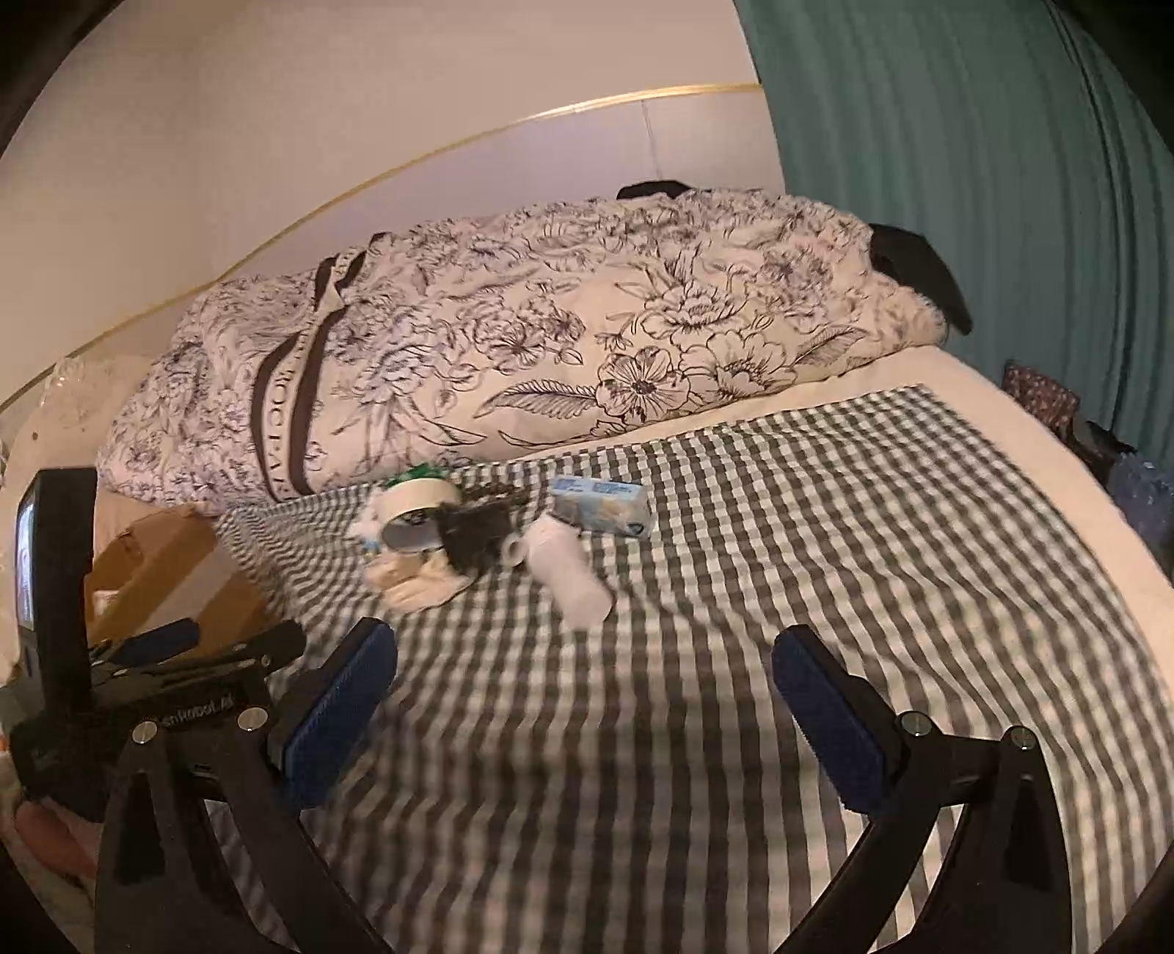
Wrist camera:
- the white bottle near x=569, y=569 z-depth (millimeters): 298
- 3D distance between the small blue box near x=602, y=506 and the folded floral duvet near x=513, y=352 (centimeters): 25
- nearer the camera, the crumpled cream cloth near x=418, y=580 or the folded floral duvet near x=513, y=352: crumpled cream cloth
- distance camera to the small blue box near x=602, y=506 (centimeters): 33
